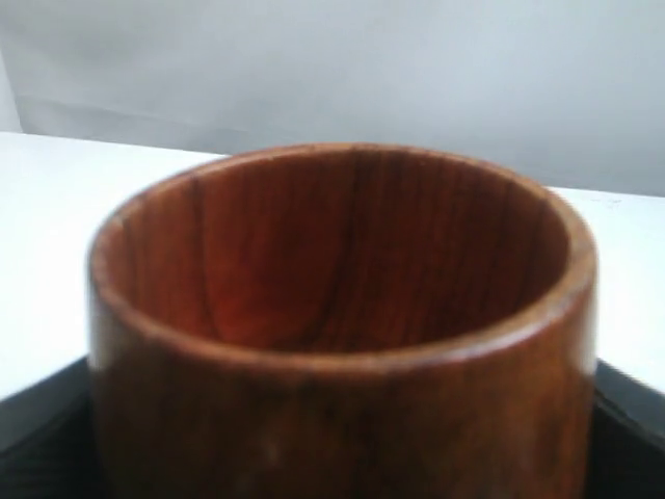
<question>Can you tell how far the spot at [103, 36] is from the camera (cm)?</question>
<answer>That's 60.0 cm.</answer>
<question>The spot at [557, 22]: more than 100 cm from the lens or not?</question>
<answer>No.</answer>
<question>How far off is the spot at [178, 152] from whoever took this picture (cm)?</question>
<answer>Roughly 50.9 cm.</answer>
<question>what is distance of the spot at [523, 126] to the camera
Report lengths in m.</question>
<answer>Roughly 0.561 m.</answer>
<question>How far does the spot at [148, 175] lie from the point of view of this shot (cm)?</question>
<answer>Maybe 46.7 cm.</answer>
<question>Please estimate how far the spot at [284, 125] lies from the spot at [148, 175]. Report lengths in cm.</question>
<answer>~20.1 cm</answer>
